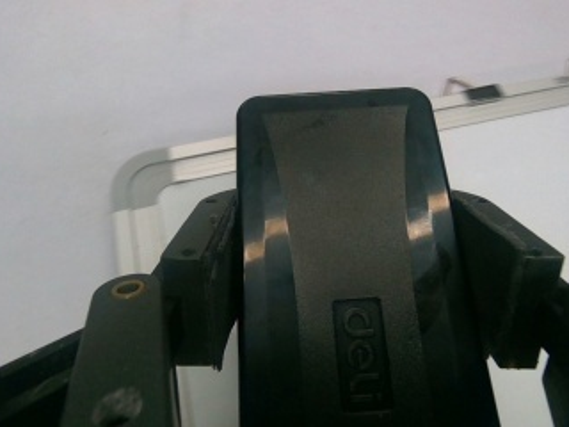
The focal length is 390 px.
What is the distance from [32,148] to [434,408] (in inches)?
7.41

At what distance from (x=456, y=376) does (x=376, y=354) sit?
0.014 meters

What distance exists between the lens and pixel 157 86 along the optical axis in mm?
194

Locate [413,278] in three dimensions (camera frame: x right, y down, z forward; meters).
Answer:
(0.024, 0.012, 0.070)

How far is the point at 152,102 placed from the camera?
7.46 inches

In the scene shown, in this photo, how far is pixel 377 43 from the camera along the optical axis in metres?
0.212

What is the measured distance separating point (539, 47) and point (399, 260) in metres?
0.218

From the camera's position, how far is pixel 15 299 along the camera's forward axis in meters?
0.148

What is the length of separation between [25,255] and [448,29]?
241 mm

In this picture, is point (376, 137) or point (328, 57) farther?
point (328, 57)

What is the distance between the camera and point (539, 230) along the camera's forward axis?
6.24 inches

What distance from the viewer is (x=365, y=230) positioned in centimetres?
7.5

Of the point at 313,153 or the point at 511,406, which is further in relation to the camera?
the point at 511,406

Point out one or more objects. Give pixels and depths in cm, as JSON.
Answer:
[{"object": "black eraser", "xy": [336, 258], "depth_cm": 7.3}]

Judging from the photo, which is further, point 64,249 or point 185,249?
point 64,249

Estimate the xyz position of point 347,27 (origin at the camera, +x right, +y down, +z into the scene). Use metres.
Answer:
(0.036, -0.105, 0.216)

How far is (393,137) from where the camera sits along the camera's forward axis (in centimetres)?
8.3

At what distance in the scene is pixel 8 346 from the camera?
0.141 m
